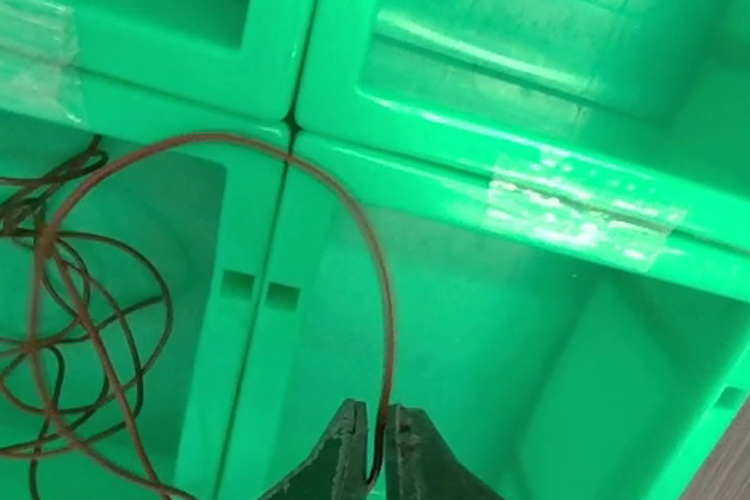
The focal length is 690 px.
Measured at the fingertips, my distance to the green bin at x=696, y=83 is 14 cm.
